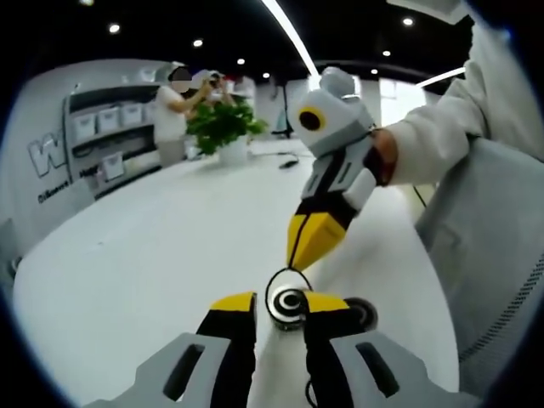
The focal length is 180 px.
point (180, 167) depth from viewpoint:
88.5 cm
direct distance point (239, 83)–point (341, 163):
453.4 cm
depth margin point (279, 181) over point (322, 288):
32.1 cm
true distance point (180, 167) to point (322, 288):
96.3 cm
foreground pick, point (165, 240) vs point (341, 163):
Point (341, 163)
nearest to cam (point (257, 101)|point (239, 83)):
Point (239, 83)
